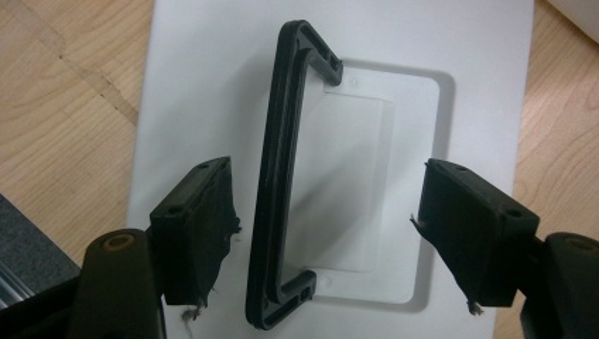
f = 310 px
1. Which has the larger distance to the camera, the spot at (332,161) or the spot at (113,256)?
The spot at (332,161)
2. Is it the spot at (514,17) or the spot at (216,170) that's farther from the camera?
The spot at (514,17)
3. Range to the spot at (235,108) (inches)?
Around 6.0 inches
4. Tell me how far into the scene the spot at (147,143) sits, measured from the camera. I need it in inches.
Around 6.1 inches
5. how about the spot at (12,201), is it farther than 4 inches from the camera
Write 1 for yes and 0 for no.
1
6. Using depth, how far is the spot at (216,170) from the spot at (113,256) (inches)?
Around 1.5 inches
